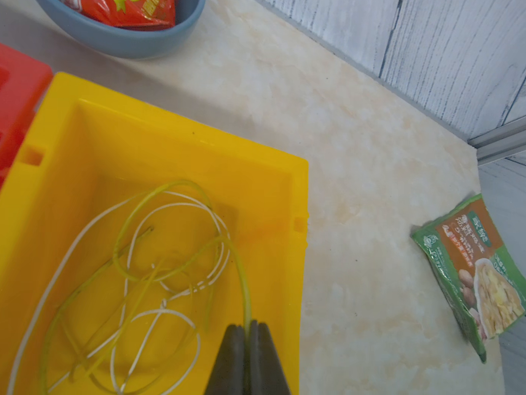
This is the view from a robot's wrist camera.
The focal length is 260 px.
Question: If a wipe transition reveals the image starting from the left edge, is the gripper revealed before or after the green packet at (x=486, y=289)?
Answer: before

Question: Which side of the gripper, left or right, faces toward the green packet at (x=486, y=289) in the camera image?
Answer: right

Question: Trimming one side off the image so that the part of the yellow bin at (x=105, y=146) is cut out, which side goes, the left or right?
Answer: left

